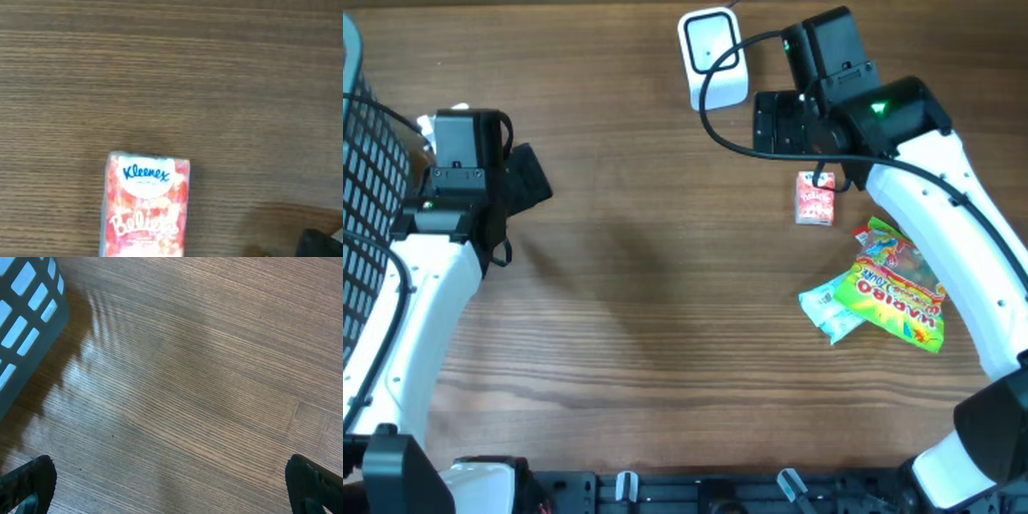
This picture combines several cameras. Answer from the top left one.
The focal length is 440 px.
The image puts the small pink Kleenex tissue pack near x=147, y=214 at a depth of 10.9 inches.
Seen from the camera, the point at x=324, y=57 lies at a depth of 13.5 inches.
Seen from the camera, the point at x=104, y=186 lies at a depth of 11.9 inches.
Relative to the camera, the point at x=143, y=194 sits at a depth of 10.9 inches.
